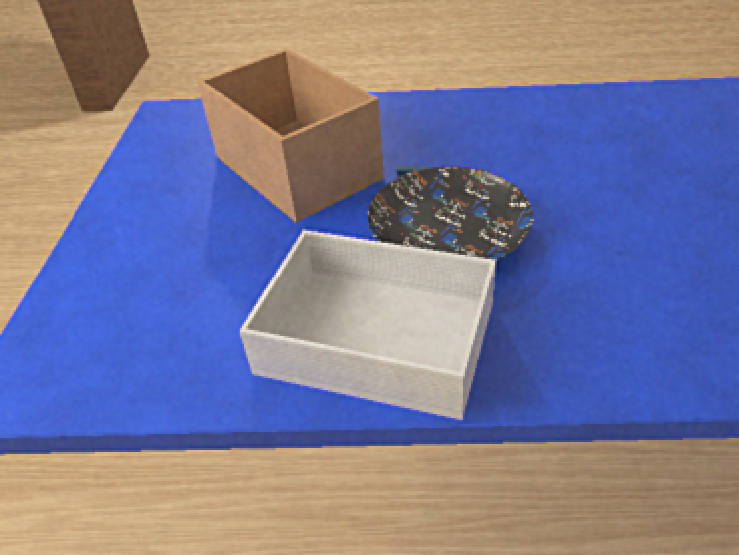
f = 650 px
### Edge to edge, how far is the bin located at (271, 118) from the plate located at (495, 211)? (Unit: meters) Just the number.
0.040

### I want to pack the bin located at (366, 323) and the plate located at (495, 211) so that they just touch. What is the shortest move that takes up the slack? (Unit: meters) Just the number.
0.014

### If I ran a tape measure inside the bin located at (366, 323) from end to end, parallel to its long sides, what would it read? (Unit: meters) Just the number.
0.191

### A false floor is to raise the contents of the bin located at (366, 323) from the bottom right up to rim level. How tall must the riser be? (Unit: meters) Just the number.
0.055

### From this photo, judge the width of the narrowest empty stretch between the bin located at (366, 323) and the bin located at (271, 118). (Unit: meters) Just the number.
0.093

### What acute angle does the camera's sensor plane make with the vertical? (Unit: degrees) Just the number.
43

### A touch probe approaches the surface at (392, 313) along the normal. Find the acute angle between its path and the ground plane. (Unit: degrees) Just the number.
90

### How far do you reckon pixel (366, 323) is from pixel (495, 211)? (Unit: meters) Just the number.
0.225

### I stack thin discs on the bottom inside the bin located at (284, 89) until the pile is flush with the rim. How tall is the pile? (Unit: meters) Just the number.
0.106

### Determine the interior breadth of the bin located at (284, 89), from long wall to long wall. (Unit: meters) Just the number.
0.124

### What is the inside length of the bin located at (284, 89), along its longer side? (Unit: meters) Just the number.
0.190

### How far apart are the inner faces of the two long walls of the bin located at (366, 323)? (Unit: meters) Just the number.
0.137

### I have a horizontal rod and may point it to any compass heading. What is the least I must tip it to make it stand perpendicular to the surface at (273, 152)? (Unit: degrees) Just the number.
1

